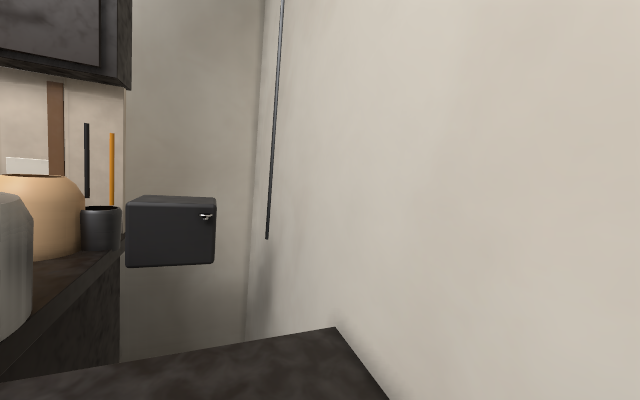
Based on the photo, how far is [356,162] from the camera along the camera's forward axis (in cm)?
44.0

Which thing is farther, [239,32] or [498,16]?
[239,32]

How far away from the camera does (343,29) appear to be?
19.93 inches

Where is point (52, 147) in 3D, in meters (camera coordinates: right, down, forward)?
(-0.870, -0.171, 0.836)

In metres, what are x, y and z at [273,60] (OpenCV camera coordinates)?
(-0.204, -0.611, 1.126)

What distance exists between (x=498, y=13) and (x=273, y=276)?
926mm

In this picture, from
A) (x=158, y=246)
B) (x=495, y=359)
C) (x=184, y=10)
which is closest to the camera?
(x=495, y=359)

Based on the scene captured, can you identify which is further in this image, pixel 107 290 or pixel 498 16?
pixel 107 290

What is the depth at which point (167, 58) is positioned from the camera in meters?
1.26

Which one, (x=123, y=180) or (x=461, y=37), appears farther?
(x=123, y=180)

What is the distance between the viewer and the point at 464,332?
244mm

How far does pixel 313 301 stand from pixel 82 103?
0.99m

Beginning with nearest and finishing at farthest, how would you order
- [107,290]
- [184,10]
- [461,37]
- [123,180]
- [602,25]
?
1. [602,25]
2. [461,37]
3. [107,290]
4. [123,180]
5. [184,10]

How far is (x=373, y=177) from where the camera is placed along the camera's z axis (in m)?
0.39

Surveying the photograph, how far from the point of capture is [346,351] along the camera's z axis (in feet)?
1.38

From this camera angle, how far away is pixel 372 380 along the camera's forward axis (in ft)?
1.20

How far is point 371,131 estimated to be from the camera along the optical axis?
15.82 inches

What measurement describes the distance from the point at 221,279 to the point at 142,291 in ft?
1.27

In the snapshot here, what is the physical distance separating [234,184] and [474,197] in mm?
1369

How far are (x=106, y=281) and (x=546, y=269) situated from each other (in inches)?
41.91

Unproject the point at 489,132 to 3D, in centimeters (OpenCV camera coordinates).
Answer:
(15.1, -6.0, 23.0)

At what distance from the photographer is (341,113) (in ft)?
1.64

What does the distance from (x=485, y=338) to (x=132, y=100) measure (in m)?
1.56
